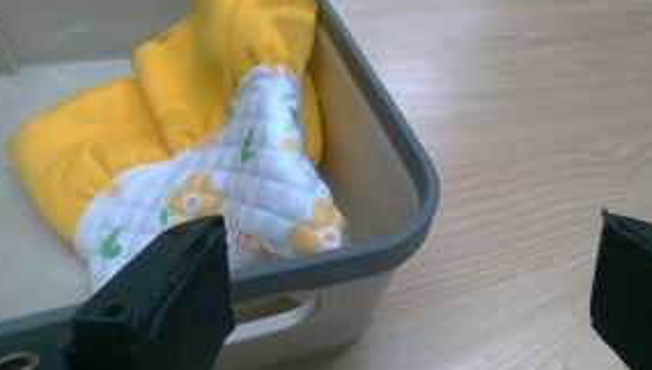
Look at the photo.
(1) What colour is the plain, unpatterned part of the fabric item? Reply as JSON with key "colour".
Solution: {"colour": "yellow"}
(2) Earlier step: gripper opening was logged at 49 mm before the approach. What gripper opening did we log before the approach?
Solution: The gripper opening was logged at 49 mm.
(3) Quick one: the spot at pixel [648, 253] or the grey bin located at [412, 187], which is farther out from the camera?
Solution: the grey bin located at [412, 187]
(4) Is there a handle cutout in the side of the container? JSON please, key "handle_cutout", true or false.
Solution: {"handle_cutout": true}
(5) need distance the quilted cloth located at [207, 136] to the grey bin located at [412, 187]
Solution: 10.2 centimeters
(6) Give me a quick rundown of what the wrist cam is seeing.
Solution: A plastic bin with a darker rim sits on a light wood-grain surface, with a fabric item inside that has a quilted floral section. Two dark gripper fingers show at the lower left and right edges. The surface to the right of the bin looks clear.
(7) Estimate the camera's range to the quilted cloth located at [207, 136].
Solution: 23.9 centimeters
